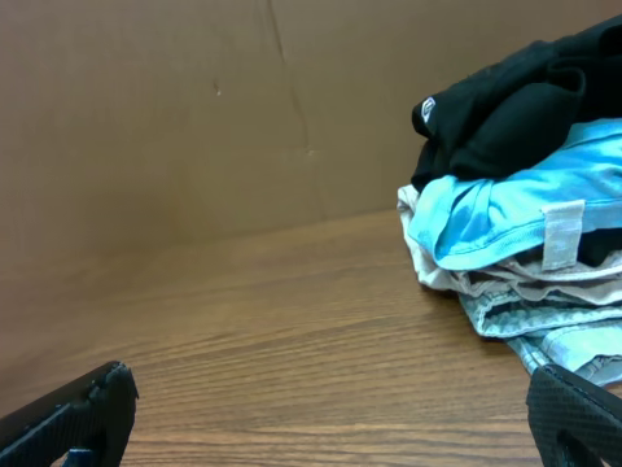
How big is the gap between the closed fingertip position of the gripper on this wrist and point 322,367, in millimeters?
285

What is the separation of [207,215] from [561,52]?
53.3 cm

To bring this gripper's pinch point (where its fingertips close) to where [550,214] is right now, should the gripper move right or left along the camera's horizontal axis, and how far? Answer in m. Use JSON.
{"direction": "right", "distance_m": 0.156}

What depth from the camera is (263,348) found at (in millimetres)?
413

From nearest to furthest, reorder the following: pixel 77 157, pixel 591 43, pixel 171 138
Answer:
pixel 591 43 < pixel 171 138 < pixel 77 157

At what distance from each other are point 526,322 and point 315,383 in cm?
17.5

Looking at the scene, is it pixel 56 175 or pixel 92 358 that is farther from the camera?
pixel 56 175

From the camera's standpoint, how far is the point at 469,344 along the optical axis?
34.4cm

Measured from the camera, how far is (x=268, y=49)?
0.536m

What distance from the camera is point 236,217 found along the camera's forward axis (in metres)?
0.674

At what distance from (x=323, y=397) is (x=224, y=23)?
17.82 inches

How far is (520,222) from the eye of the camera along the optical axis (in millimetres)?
281

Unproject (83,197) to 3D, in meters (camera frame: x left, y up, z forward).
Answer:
(0.369, 0.058, 0.698)

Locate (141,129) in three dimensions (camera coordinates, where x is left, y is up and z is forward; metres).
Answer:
(0.244, 0.151, 0.618)

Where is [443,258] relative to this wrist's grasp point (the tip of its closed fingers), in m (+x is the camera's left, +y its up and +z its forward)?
(-0.100, 0.015, 0.230)

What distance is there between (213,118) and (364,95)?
0.213 m

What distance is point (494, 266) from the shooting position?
1.015ft

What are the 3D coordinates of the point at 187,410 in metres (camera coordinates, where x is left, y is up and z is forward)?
(0.106, -0.152, 0.364)

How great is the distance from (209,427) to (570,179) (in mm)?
328

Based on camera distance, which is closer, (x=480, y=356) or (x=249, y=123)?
(x=480, y=356)

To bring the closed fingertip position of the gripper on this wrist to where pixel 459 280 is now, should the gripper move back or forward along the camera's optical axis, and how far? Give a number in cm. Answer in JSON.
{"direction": "forward", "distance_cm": 23.1}

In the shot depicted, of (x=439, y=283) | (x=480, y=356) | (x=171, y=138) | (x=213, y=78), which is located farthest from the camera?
(x=171, y=138)

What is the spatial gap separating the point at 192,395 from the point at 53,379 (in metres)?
0.186

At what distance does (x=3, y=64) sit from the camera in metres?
0.596

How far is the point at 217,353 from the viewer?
0.424m

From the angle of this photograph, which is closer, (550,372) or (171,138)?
(550,372)

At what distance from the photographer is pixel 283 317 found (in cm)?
45.1
